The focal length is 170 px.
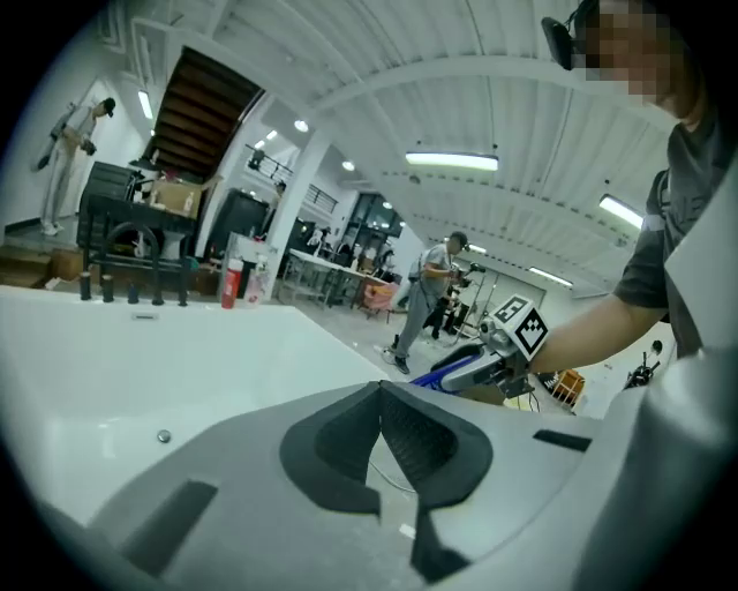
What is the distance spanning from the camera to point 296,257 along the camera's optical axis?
2.611 metres

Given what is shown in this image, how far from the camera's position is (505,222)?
297.6 cm

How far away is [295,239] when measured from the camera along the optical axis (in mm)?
2645

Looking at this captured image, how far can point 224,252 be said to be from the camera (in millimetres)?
1750

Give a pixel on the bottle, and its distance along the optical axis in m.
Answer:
(232, 284), 0.597 m

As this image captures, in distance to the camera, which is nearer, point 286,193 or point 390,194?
point 286,193

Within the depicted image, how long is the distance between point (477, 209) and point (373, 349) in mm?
3366

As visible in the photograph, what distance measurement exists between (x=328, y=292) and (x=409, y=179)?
2306 mm

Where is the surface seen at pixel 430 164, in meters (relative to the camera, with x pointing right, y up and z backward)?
(0.909, 2.169, -2.404)

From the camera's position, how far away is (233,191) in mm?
1647

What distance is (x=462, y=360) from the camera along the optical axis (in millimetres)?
263

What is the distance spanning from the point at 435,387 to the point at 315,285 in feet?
10.146

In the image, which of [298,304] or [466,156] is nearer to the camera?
[466,156]

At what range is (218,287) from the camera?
166.7 centimetres

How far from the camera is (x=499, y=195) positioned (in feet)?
7.299

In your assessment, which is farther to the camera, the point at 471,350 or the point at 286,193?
the point at 286,193

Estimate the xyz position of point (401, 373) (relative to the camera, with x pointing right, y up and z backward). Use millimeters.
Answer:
(300, -873, -1868)

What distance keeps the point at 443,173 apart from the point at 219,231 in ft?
11.296
